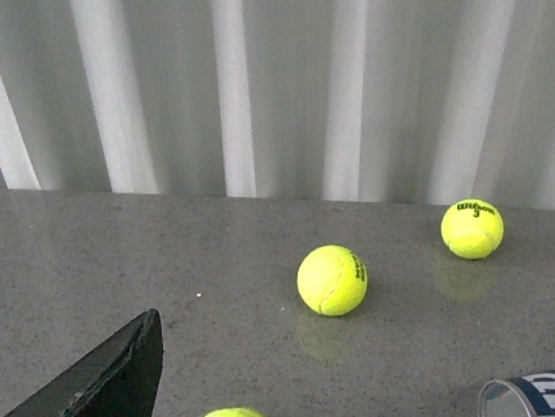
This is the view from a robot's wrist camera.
[request] Out of the spot at pixel <287, 3> and the spot at pixel <299, 276>, which one is the farther away? Tell me briefly.
[reply] The spot at pixel <287, 3>.
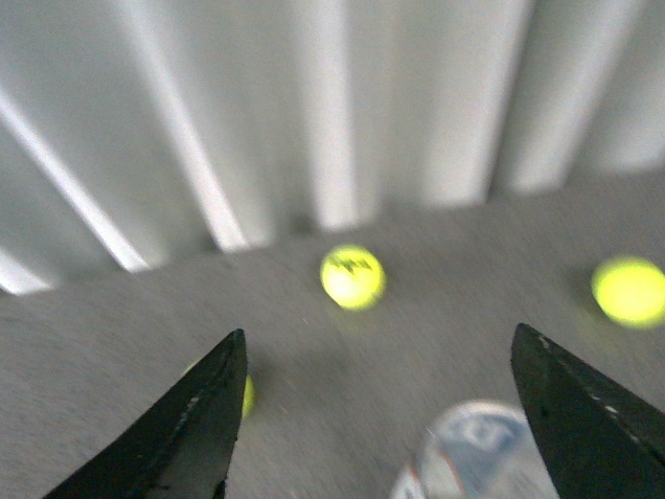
[request] Out of the spot at pixel <623, 229> and the spot at pixel <580, 123>, which one is the farther away? Tell me briefly.
[reply] The spot at pixel <623, 229>.
